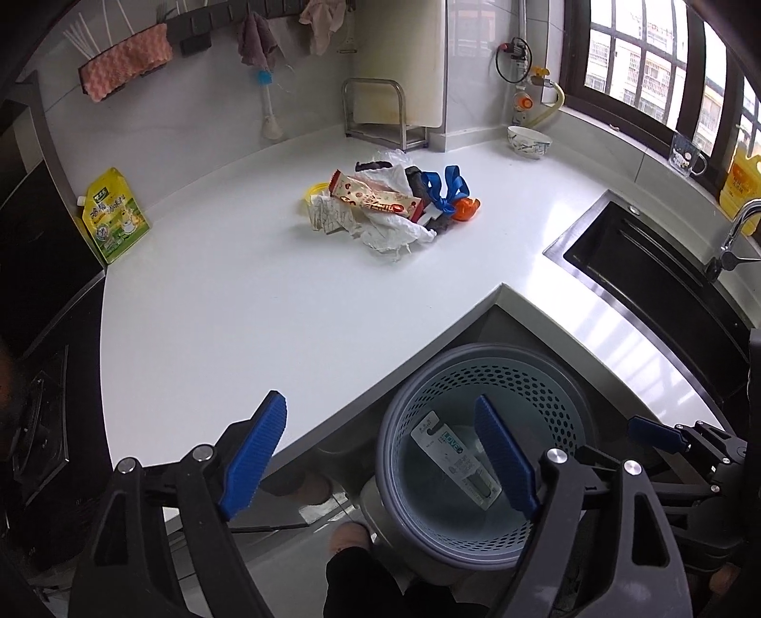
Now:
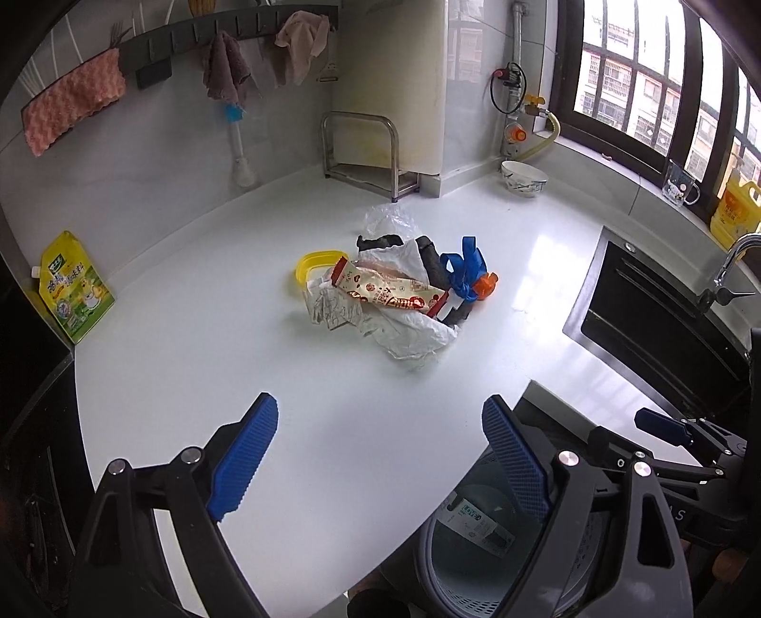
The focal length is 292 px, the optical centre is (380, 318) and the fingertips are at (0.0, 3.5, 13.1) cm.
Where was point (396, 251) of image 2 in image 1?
[386, 173]
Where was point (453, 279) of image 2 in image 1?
[430, 192]
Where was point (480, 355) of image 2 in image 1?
[455, 258]
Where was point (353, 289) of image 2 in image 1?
[344, 195]
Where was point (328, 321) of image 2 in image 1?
[325, 225]
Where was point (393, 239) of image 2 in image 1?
[384, 164]
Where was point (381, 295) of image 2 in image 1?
[367, 200]
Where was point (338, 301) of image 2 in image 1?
[333, 207]
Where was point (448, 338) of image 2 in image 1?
[421, 234]
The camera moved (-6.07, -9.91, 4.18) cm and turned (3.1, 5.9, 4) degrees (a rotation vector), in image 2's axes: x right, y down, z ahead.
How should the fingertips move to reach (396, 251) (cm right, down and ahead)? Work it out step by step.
Match in image 1: (386, 173)
Lens distortion: too large to triangulate
Depth ≈ 32.8 cm
Right of the camera ≈ 1.8 cm
Down from the camera ≈ -7.7 cm
Offset = (right, down, depth) − fingertips = (1.8, -7.7, 32.8) − (0.0, 3.5, 13.1) = (1.8, -11.2, 19.7) cm
Between the fingers? no
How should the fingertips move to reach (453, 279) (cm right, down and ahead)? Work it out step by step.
Match in image 1: (430, 192)
Lens distortion: too large to triangulate
Depth ≈ 30.9 cm
Right of the camera ≈ 7.8 cm
Down from the camera ≈ -4.3 cm
Offset = (right, down, depth) − fingertips = (7.8, -4.3, 30.9) − (0.0, 3.5, 13.1) = (7.8, -7.8, 17.8) cm
Between the fingers? no
